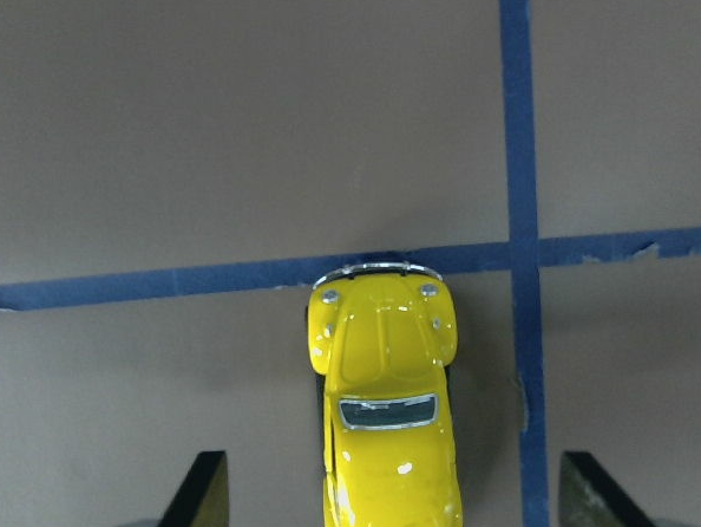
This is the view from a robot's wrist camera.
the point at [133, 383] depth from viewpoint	0.20m.
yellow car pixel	[386, 431]
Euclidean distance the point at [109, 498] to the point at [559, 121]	0.21m.
